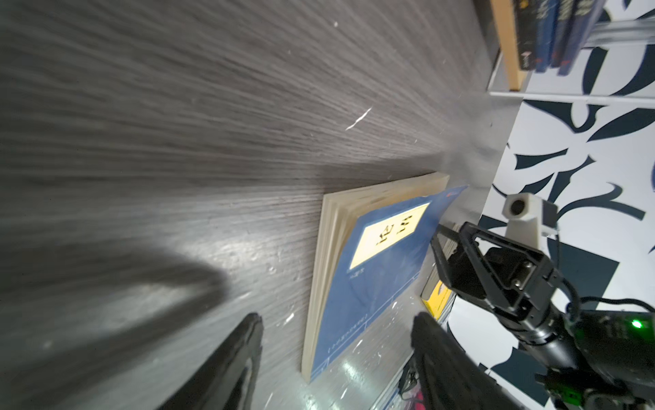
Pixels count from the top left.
Looking at the image, is the navy book @ (372, 283) situated on the gripper's left or right?
right
Is the navy book @ (372, 283) beyond where the jaws end up after a 5 cm advance along their pointing direction? True or false?
true
